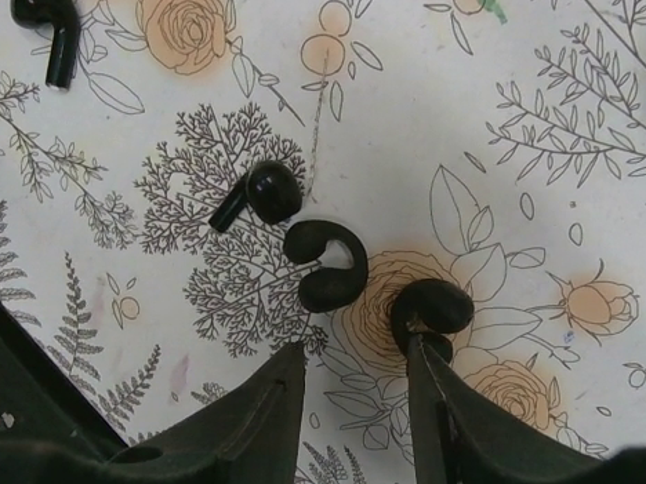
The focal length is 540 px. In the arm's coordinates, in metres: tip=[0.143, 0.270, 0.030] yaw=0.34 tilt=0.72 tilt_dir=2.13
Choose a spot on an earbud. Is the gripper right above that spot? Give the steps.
Earbud: at (39, 2)
Going straight down, the gripper lands at: (367, 336)
Gap right in the picture ≈ -0.093 m
Gap up in the picture ≈ 0.098 m
Picture right, in the arm's axes = (cos(yaw), sin(yaw)) = (cos(0.34), sin(0.34)) = (0.943, 0.333)
Picture up, in the arm's axes = (-sin(yaw), cos(yaw)) = (-0.333, 0.943)
Move = gap right × picture right + gap up × picture up = -0.093 × (0.943, 0.333) + 0.098 × (-0.333, 0.943) = (-0.120, 0.061) m
Target = tip + move = (0.143, 0.270) + (-0.120, 0.061) = (0.023, 0.331) m
Distance to move = √((-0.120)² + 0.061²) = 0.135 m
Lined up (within 0.02 m)? 0.135 ≥ 0.02, so no
